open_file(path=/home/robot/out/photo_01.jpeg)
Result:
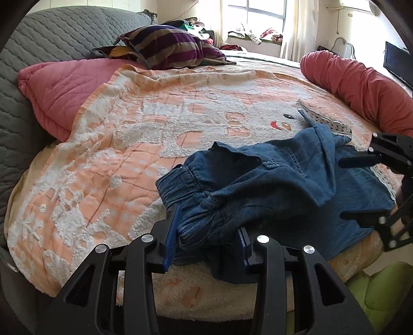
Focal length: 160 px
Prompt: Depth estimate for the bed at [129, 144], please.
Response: Roughly 275 mm.

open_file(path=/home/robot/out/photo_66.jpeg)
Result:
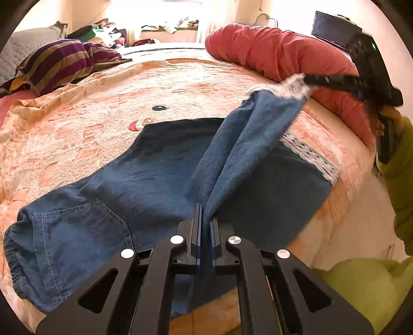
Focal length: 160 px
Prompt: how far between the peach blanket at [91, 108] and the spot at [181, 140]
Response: Roughly 297 mm.

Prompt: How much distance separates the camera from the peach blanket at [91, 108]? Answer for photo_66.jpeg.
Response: Roughly 307 mm.

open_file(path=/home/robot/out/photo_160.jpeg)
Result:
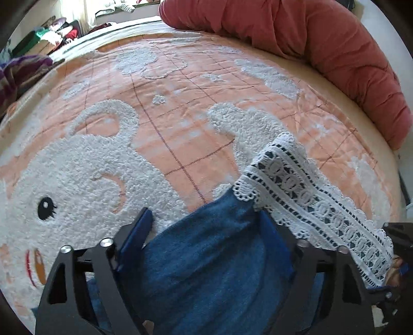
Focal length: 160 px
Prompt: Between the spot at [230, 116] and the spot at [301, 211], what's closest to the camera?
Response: The spot at [301, 211].

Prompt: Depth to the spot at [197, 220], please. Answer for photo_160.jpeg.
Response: Roughly 92 mm.

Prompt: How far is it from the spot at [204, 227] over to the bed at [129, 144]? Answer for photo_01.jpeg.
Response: Roughly 240 mm.

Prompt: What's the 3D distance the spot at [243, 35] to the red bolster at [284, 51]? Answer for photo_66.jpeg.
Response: Roughly 212 mm.

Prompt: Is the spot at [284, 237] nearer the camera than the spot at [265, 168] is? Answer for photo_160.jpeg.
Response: Yes.

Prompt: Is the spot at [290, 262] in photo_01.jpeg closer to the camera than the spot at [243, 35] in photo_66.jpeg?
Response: Yes.

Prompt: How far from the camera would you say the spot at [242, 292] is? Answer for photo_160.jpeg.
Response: Roughly 70 mm.

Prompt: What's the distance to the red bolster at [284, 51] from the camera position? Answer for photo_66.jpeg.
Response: Roughly 467 mm.

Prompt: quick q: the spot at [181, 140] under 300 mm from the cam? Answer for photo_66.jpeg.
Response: Yes.

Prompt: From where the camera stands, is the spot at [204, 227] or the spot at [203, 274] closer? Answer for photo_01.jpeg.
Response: The spot at [204, 227].

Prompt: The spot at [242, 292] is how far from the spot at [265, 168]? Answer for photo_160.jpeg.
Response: Roughly 85 mm.

